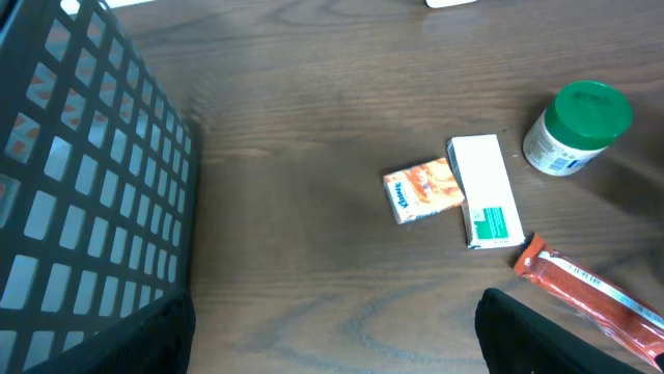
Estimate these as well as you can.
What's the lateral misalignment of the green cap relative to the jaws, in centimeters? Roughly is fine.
right: 24 cm
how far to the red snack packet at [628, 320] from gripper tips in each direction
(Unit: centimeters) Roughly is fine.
right: 27 cm, down: 17 cm and forward: 15 cm
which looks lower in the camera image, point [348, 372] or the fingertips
point [348, 372]
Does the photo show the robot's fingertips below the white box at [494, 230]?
yes
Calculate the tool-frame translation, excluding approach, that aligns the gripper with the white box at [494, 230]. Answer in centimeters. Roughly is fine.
right: 16 cm and down: 12 cm
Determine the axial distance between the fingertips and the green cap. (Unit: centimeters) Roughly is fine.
24 cm
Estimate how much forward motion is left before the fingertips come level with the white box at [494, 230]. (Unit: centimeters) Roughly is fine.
22 cm
